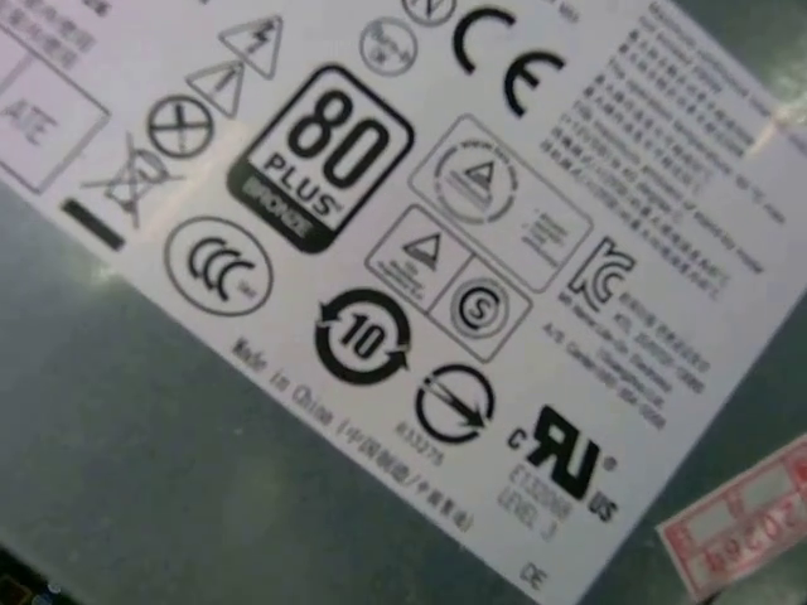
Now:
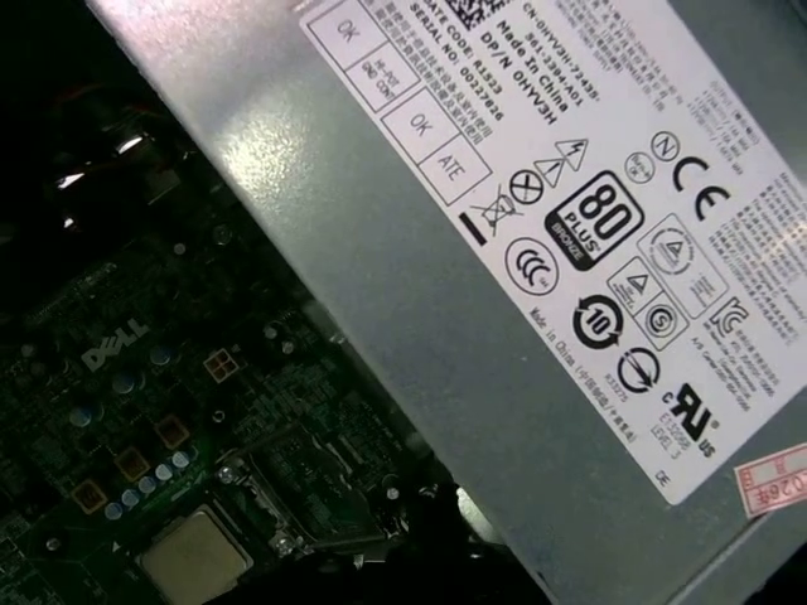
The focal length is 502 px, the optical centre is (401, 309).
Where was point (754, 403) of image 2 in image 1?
[673, 412]
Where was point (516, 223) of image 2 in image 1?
[174, 196]
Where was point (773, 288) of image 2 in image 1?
[671, 207]
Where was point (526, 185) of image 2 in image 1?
[180, 124]
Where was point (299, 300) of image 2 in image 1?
hidden
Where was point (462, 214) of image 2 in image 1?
[67, 203]
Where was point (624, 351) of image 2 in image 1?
[422, 376]
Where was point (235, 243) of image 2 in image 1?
hidden
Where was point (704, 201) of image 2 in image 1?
[519, 81]
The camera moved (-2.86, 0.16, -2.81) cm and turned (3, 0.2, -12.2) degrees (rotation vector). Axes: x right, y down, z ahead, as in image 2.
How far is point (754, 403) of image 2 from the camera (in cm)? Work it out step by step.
Match in image 1: (673, 412)
Lens distortion: small
With the camera's turn undone = (673, 412) rotated by (-3, -0.2, 12.2) degrees = (644, 495)
Disparity in x = 644 - 754 = -110 px
Pixels from centre = 644 - 401 = 243 px
Depth = (focal length · move right - pixels from centre · move ahead) / disparity = (502 · (-2.86) - 243 · (-2.81)) / (-110) = (-1435.72 - (-682.83)) / (-110) = -752.89 / (-110) = 6.8 cm
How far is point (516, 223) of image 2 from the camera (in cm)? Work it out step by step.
Match in image 1: (174, 196)
Lens distortion: small
With the camera's turn undone = (174, 196) rotated by (-3, -0.2, 12.2) degrees = (201, 178)
Disparity in x = 201 - 516 = -315 px
Pixels from centre = 201 - 401 = -200 px
Depth = (focal length · move right - pixels from centre · move ahead) / disparity = (502 · (-2.86) - (-200) · (-2.81)) / (-315) = (-1435.72 - 562) / (-315) = -1997.72 / (-315) = 6.3 cm
